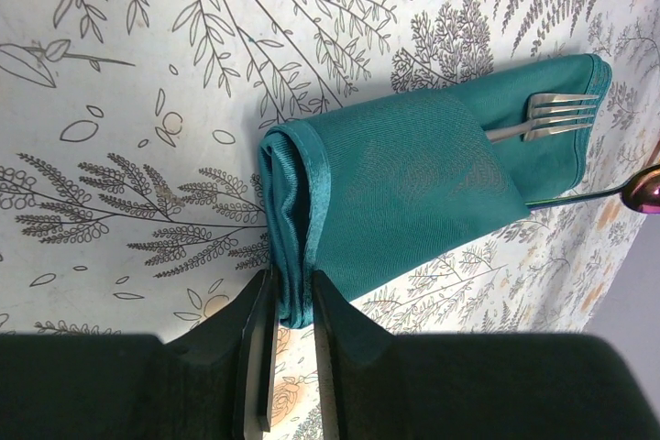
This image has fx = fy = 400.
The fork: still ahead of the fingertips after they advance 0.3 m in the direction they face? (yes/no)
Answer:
No.
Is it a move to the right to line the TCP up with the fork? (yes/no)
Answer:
Yes.
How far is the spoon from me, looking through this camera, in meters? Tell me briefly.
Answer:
From the viewpoint of this photo, the spoon is 0.259 m away.
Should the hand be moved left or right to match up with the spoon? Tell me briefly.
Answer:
Relative to the end effector, the spoon falls on the right.
